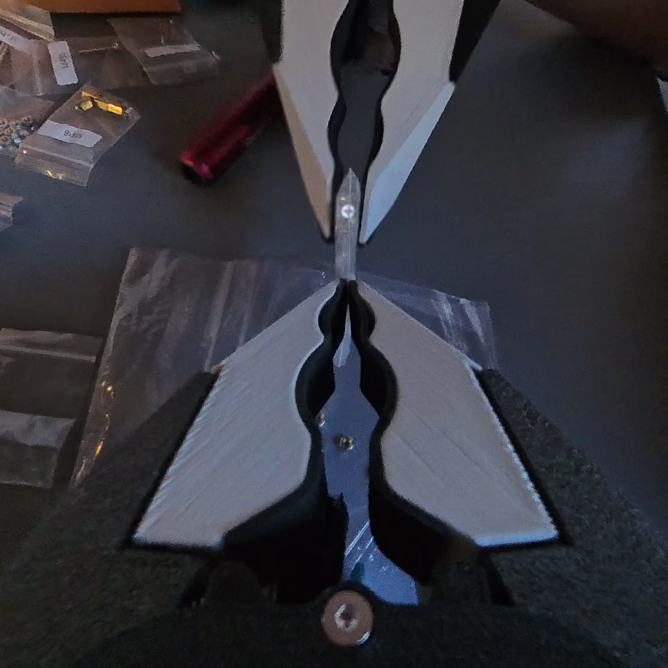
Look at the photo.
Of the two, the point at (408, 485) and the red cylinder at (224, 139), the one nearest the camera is the point at (408, 485).
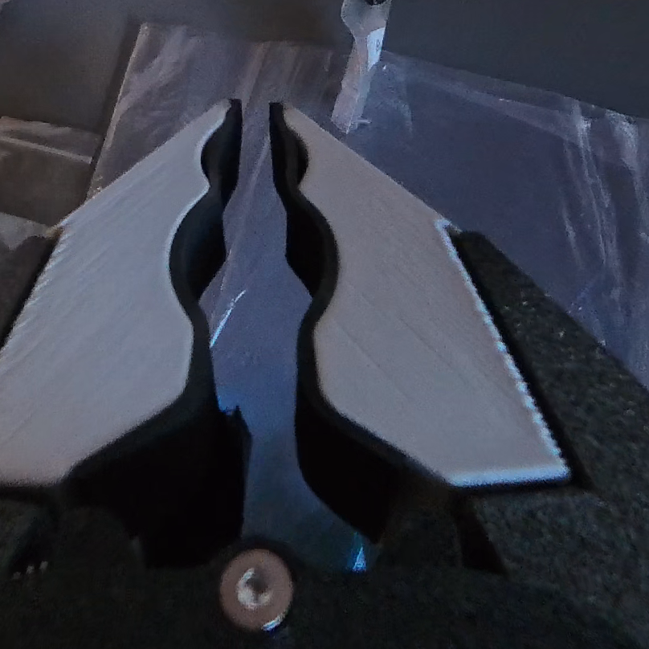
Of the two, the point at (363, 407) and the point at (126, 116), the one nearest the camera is the point at (363, 407).
